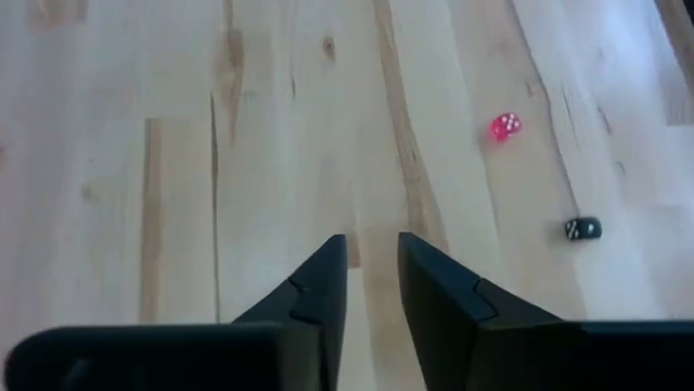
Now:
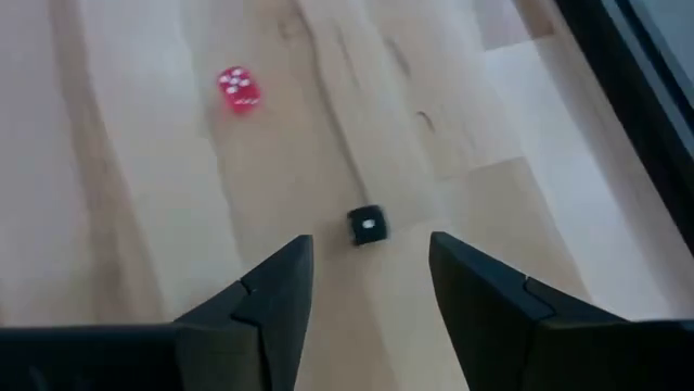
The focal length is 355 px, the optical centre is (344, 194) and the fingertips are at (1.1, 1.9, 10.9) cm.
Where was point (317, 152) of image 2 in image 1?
[547, 175]
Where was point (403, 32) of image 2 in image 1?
[610, 103]
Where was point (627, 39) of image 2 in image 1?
out of view
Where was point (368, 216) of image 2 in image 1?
[591, 222]
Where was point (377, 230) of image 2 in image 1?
[597, 232]
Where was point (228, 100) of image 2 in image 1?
[501, 133]
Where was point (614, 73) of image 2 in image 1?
out of view
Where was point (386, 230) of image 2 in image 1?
[601, 233]
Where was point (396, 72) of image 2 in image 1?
[603, 130]
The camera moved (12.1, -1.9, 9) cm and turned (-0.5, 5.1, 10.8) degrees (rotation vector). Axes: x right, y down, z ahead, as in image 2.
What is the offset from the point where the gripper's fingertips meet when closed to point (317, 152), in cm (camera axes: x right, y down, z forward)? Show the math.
In image 1: (547, 175)
Lens distortion: small
Without the rotation = (547, 175) rotated by (0.5, -5.1, -10.8) degrees = (500, 140)
Disparity in x = 500 - 317 = 183 px
Pixels from centre = 500 - 344 = 156 px
Depth = (focal length * move right - pixels from centre * move ahead) / disparity = (355 * 12.1 - 156 * 9) / 183 = (4295.5 - 1404) / 183 = 2891.5 / 183 = 15.8 cm
Right of the camera = (x - centre x) * depth / focal length = (317 - 344) * 15.8 / 355 = -1.2 cm
Down from the camera = (y - centre y) * depth / focal length = (152 - 194) * 15.8 / 355 = -1.9 cm
From the fingertips = (right, down, depth) - fingertips = (-1.2, -1.9, 15.8) - (1.1, 1.9, 10.9) = (-2.3, -3.8, 4.9) cm
Between the fingers? no
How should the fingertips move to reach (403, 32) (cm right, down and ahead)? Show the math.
In image 1: (610, 103)
Lens distortion: small
Without the rotation = (610, 103) rotated by (0.5, -5.1, -10.8) degrees = (544, 62)
Disparity in x = 544 - 403 = 141 px
Pixels from centre = 544 - 344 = 200 px
Depth = (focal length * move right - pixels from centre * move ahead) / disparity = (355 * 12.1 - 200 * 9) / 141 = (4295.5 - 1800) / 141 = 2495.5 / 141 = 17.7 cm
Right of the camera = (x - centre x) * depth / focal length = (403 - 344) * 17.7 / 355 = 2.9 cm
Down from the camera = (y - centre y) * depth / focal length = (32 - 194) * 17.7 / 355 = -8.1 cm
From the fingertips = (right, down, depth) - fingertips = (2.9, -8.1, 17.7) - (1.1, 1.9, 10.9) = (1.8, -10.0, 6.8) cm
Between the fingers? no
